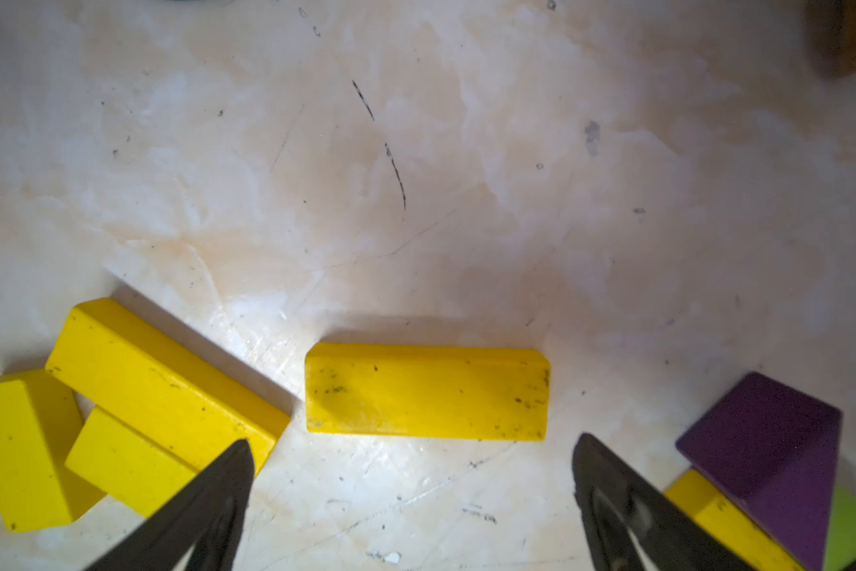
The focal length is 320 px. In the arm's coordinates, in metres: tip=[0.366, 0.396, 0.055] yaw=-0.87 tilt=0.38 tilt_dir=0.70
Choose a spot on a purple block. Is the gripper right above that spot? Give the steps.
Purple block: at (767, 433)
Going straight down, the gripper lands at: (404, 415)
Gap right in the picture ≈ 0.129 m
Gap up in the picture ≈ -0.001 m
Picture right, in the arm's axes = (cos(yaw), sin(yaw)) = (cos(-0.87), sin(-0.87)) = (0.645, -0.764)
Picture up, in the arm's axes = (-sin(yaw), cos(yaw)) = (0.764, 0.645)
Move = gap right × picture right + gap up × picture up = 0.129 × (0.645, -0.764) + (-0.001) × (0.764, 0.645) = (0.082, -0.099) m
New position = tip + move = (0.366, 0.396) + (0.082, -0.099) = (0.448, 0.297) m
Length of the move = √(0.082² + (-0.099)²) = 0.129 m
Lined up (within 0.02 m)? 0.129 ≥ 0.02, so no
